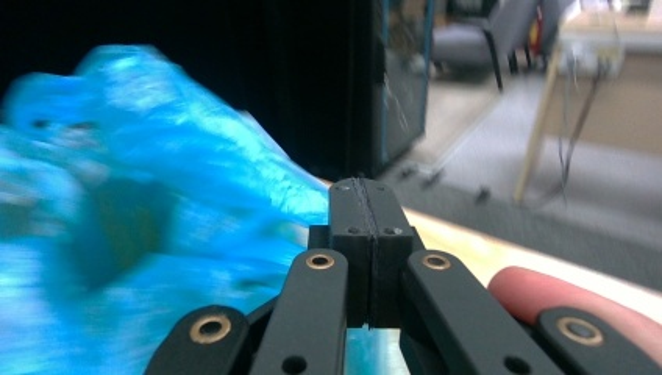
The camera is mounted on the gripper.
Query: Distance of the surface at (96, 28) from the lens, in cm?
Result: It's roughly 95.0 cm from the lens.
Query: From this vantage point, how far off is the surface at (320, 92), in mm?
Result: About 1383 mm.
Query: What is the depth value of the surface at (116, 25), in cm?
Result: Roughly 98.4 cm.
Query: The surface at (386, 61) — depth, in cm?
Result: Close to 138.8 cm.
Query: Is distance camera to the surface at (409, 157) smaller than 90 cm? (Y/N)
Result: N
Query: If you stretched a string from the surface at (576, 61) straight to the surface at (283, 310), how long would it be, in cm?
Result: It's about 146.9 cm.
